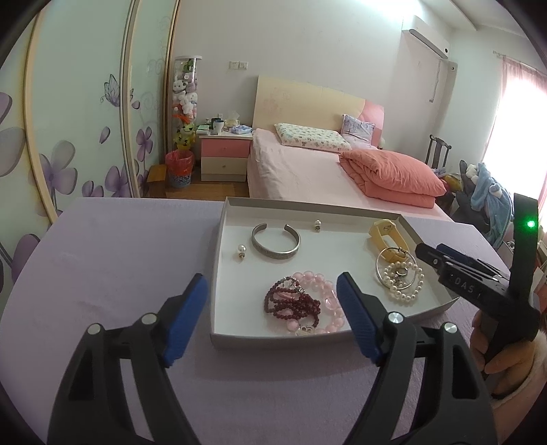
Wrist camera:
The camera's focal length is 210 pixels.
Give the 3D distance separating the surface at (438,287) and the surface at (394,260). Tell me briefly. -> I get 9.2 cm.
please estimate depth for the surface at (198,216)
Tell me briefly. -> Close to 31.0 cm.
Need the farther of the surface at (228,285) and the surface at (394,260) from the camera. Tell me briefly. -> The surface at (394,260) is the farther one.
